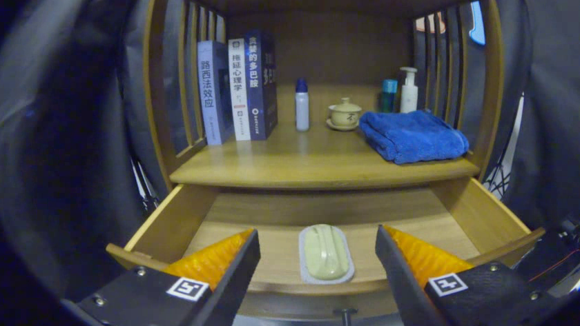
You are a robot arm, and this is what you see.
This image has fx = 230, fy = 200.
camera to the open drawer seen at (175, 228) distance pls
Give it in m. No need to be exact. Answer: 0.32m
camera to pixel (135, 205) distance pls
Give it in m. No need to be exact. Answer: 0.59m
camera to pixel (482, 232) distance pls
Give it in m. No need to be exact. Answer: 0.26m
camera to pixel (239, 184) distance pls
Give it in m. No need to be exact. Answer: 0.33m
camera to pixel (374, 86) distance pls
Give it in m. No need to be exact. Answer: 0.59m
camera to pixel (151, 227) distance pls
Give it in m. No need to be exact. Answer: 0.26m
